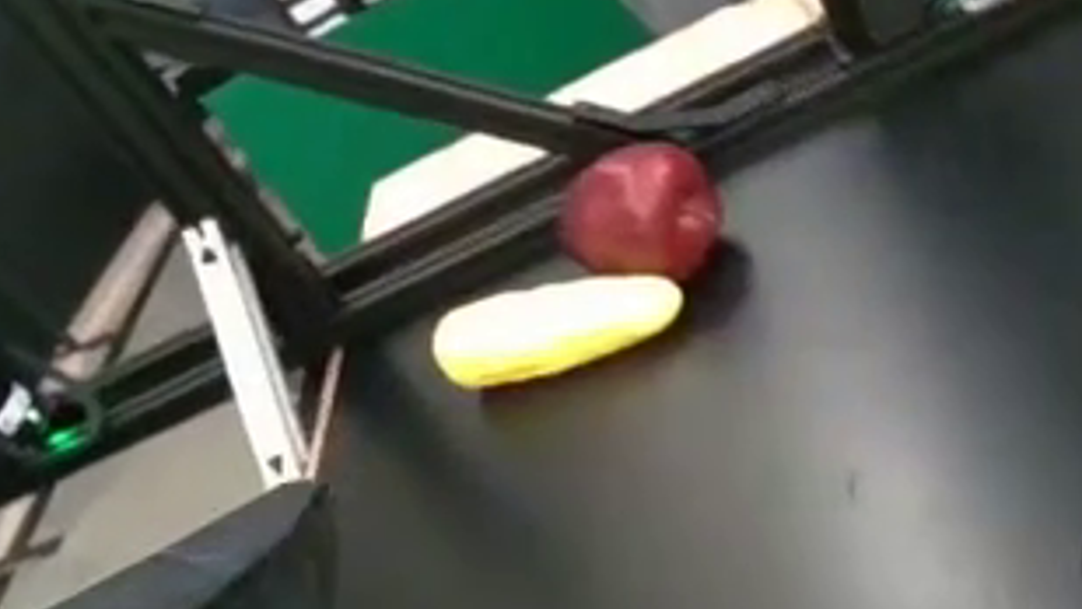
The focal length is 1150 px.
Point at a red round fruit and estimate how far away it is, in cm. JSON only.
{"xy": [642, 215], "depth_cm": 51.9}
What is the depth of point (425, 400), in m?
0.589
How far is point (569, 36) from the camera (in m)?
1.560
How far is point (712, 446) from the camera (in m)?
0.460
